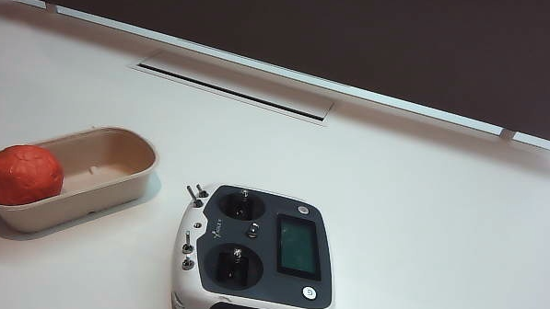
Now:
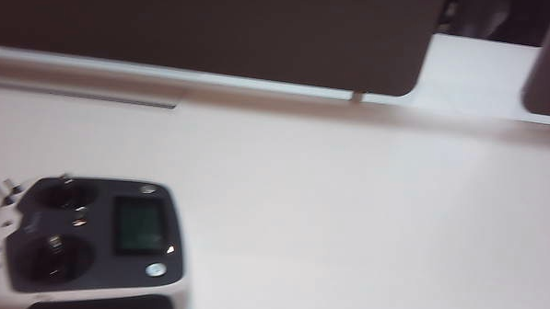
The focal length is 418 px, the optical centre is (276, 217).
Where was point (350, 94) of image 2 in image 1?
[500, 130]
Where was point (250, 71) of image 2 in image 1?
[400, 92]
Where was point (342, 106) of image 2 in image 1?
[490, 141]
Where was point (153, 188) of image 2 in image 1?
[306, 210]
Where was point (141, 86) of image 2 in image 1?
[294, 93]
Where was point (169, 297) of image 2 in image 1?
out of view
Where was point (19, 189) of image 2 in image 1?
[206, 194]
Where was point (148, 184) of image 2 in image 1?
[303, 204]
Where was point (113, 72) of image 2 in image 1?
[271, 74]
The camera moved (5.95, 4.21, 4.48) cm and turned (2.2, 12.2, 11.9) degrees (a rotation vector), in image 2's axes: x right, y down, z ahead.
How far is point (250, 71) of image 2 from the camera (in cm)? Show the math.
In image 1: (400, 92)
Lens distortion: small
With the camera's turn undone = (400, 92) rotated by (-2.2, -12.2, -11.9) degrees = (282, 100)
Parallax in x = 282 − 250 = 32 px
Pixels from centre = 282 − 276 = 6 px
Depth = (focal length × move right − pixels from centre × move ahead) / parallax = (418 × 5.95 − 6 × 4.48) / 32 = (2487.1 − 26.88) / 32 = 2460.22 / 32 = 76.9 cm
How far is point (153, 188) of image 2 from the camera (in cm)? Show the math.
In image 1: (306, 210)
Lens distortion: small
With the camera's turn undone = (306, 210) rotated by (-2.2, -12.2, -11.9) degrees = (217, 229)
Parallax in x = 217 − 153 = 64 px
Pixels from centre = 217 − 276 = -59 px
Depth = (focal length × move right − pixels from centre × move ahead) / parallax = (418 × 5.95 − (-59) × 4.48) / 64 = (2487.1 − (-264.32)) / 64 = 2751.42 / 64 = 43.0 cm
